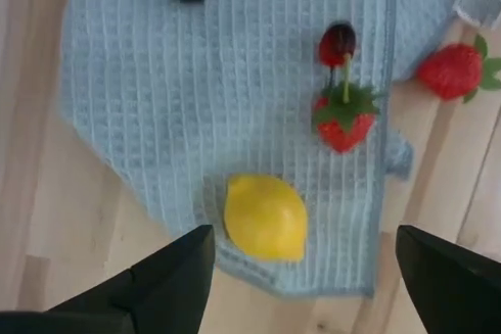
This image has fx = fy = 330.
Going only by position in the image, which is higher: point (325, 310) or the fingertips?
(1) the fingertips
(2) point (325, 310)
1
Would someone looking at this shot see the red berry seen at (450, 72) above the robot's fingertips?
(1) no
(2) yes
2
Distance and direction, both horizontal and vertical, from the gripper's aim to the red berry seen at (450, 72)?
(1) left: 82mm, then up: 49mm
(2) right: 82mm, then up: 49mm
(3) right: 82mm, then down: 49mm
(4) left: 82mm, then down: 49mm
2
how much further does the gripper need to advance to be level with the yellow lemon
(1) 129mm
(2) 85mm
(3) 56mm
3
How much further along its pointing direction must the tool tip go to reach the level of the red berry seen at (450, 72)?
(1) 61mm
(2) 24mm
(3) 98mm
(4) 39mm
3
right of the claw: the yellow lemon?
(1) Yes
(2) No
2
